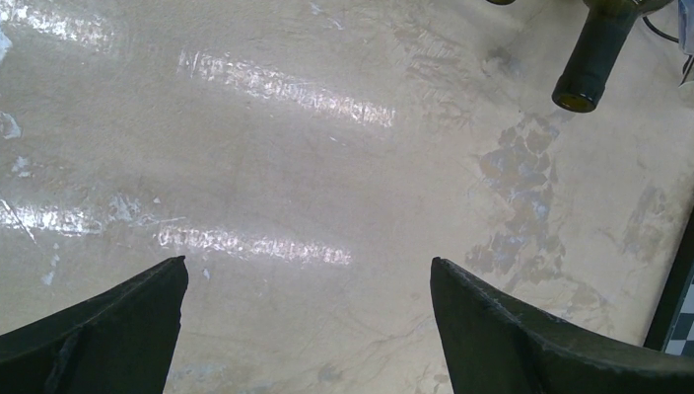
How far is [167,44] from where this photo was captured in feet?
0.782

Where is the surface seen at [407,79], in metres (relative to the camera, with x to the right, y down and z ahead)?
(0.044, -0.085, 0.310)

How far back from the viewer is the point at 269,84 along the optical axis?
0.880 ft

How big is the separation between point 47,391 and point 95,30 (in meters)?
0.213

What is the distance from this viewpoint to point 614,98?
1.341ft

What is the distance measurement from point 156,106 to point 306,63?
0.097 metres

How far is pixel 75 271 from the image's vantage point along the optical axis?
244mm

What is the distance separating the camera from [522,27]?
34.3cm

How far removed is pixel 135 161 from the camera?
245 millimetres

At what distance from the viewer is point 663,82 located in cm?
43.4

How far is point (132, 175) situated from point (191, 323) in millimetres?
107

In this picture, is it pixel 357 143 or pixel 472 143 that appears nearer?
pixel 357 143

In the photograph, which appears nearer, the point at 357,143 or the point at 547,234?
the point at 357,143

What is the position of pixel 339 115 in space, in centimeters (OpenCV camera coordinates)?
(-0.6, -5.7, 29.3)

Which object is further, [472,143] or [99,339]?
[472,143]

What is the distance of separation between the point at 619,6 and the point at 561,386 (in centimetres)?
31.5

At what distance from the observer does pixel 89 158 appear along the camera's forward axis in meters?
0.234

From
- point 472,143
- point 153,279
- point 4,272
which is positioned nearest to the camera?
point 153,279

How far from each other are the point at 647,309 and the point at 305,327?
1.444 ft

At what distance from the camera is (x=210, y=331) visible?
0.949ft

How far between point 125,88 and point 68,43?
0.113 ft

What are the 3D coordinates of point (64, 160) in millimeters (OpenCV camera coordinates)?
(-159, -20, 229)

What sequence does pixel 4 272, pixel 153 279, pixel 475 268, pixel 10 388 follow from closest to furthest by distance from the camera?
pixel 10 388, pixel 153 279, pixel 4 272, pixel 475 268
